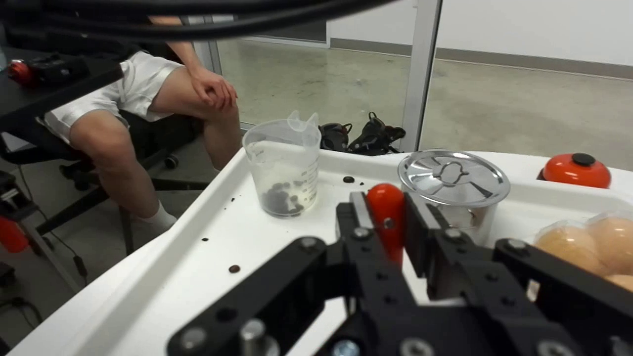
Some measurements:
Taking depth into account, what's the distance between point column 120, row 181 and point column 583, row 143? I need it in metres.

Around 2.19 m.

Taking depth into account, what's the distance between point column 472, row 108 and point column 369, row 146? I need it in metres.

Around 1.07 m.

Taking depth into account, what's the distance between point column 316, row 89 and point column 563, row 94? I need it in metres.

Around 1.65 m.

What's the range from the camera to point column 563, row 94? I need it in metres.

Around 2.42 m.

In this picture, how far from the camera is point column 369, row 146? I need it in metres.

It's about 1.60 m away.

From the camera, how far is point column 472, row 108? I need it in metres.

Depth: 2.29 m.

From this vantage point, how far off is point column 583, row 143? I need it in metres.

It's 1.94 m away.

